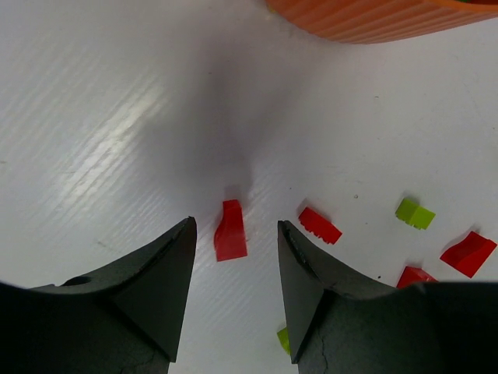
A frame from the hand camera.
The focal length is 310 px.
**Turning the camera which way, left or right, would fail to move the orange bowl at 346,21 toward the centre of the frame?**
left

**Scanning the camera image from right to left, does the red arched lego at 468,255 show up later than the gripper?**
no

